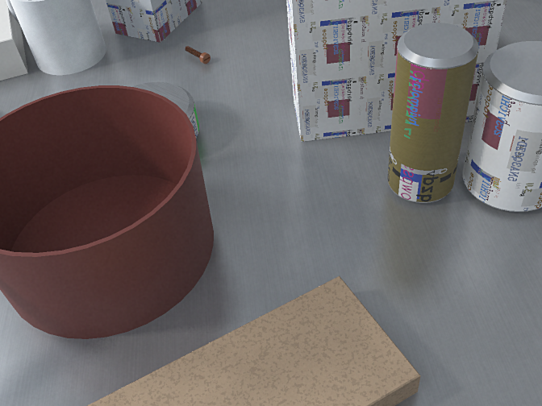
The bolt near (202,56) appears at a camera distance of 64 centimeters.
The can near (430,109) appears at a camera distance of 42 centimeters.
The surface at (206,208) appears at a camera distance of 44 centimeters.
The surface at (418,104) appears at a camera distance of 42 centimeters.
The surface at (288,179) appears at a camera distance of 52 centimeters.
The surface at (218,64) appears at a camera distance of 65 centimeters.
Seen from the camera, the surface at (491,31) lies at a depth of 48 centimeters.
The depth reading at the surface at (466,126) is 55 centimeters.
